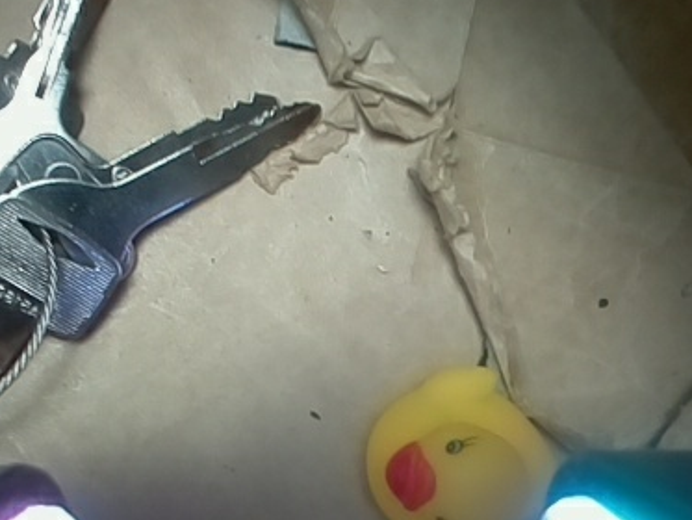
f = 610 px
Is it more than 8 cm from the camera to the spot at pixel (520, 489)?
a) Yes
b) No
a
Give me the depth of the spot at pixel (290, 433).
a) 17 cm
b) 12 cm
b
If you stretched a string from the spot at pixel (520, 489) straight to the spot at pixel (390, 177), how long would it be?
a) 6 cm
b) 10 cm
a
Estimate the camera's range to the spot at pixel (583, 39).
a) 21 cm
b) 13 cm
b
